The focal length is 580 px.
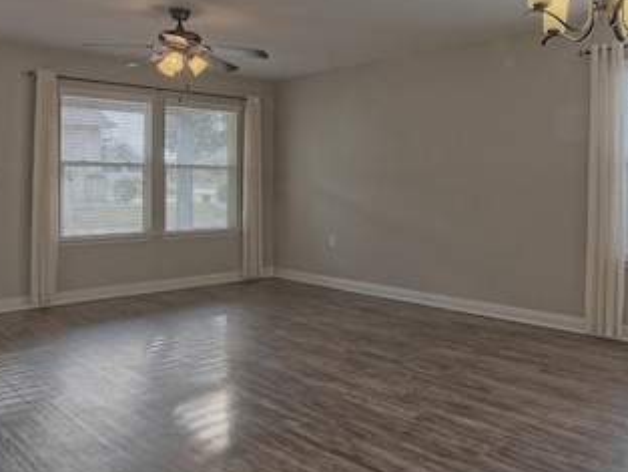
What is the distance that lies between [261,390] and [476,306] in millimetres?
2698

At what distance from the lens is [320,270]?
24.8 ft

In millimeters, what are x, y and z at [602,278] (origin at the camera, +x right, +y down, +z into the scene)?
(2374, 352, 4484)

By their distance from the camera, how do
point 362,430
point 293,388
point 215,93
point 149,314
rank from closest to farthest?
point 362,430 < point 293,388 < point 149,314 < point 215,93

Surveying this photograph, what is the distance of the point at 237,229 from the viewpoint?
796cm

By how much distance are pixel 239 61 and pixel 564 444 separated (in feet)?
17.6

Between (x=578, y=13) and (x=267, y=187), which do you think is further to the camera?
(x=267, y=187)

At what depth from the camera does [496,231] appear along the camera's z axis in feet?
17.8

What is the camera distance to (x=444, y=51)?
580cm

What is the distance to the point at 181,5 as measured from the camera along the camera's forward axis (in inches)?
187

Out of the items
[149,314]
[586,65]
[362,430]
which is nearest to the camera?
[362,430]

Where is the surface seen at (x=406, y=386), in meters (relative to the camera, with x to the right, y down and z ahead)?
(0.60, 0.94, 3.71)

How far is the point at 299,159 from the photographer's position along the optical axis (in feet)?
25.6

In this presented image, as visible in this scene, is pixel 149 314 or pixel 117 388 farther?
pixel 149 314

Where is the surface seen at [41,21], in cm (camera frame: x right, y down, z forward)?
(-230, -188, 541)

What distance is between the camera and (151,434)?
3.21 m

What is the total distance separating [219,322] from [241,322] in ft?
0.64

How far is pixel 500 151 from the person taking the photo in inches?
210

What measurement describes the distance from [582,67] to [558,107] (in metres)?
0.40

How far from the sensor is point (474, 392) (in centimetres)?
353

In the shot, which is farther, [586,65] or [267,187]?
[267,187]

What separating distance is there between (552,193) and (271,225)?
428cm

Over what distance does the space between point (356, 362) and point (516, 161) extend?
7.98ft
